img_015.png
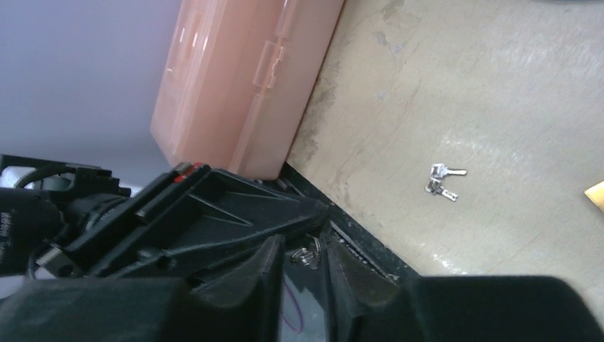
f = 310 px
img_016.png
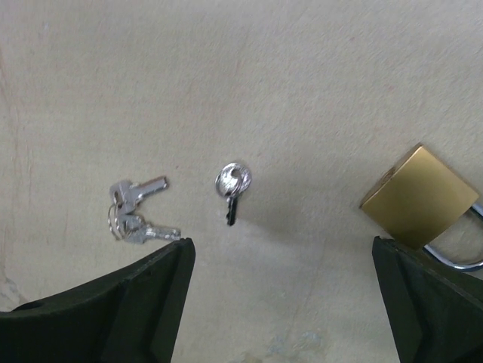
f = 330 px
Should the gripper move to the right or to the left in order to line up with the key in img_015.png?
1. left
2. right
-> 2.
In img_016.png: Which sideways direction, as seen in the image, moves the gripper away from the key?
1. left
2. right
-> 2.
